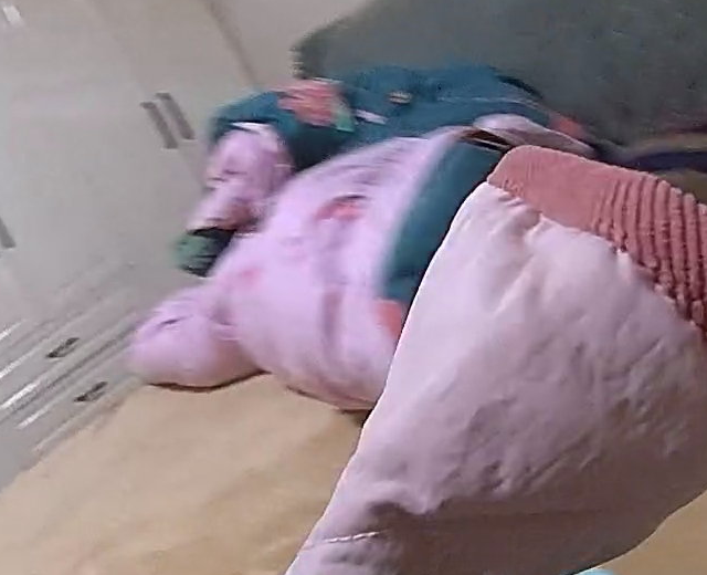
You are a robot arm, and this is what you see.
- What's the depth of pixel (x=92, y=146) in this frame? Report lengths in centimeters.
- Approximately 243.9 cm.
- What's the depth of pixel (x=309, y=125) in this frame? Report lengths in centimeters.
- Approximately 125.4 cm.
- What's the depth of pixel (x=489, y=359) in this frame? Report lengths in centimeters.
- Approximately 8.4 cm.
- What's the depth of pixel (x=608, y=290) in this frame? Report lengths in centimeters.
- Approximately 7.9 cm.
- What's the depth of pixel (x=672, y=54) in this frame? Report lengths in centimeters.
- Approximately 91.6 cm.
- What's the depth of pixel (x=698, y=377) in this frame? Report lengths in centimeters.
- Approximately 7.4 cm.
